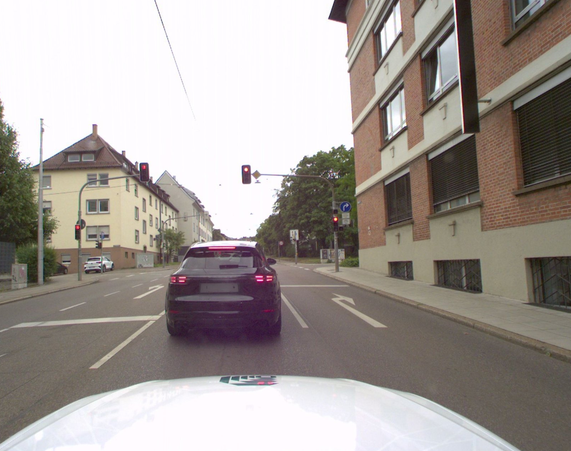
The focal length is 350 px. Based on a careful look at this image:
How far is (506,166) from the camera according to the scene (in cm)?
933

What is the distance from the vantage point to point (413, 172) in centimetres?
1396

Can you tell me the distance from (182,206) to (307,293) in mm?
60192

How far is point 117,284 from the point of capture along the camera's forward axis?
54.1 ft

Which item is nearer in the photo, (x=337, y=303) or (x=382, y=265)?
(x=337, y=303)

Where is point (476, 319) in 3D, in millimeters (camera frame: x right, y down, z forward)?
(3582, 1789, 7044)

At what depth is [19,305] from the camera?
10273 mm

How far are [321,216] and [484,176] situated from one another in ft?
102

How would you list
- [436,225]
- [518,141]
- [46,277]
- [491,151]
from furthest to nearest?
[46,277], [436,225], [491,151], [518,141]

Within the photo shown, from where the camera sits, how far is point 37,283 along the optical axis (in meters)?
16.0

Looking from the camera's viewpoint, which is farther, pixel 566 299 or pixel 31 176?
pixel 31 176

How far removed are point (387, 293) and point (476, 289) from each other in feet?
8.88

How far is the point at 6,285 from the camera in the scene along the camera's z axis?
15.0m

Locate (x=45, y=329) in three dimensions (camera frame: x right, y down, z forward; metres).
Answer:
(-5.01, 2.12, 6.50)

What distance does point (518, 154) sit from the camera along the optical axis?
909cm

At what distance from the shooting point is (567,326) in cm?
632

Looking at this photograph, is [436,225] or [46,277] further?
[46,277]

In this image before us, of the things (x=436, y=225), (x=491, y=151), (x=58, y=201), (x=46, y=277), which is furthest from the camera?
(x=58, y=201)

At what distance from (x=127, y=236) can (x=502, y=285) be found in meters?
36.7

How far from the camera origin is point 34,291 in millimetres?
13247

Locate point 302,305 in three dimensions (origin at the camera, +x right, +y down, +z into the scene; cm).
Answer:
(38, 209, 911)

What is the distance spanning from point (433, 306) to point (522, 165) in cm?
397

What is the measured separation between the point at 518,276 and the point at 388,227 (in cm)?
736
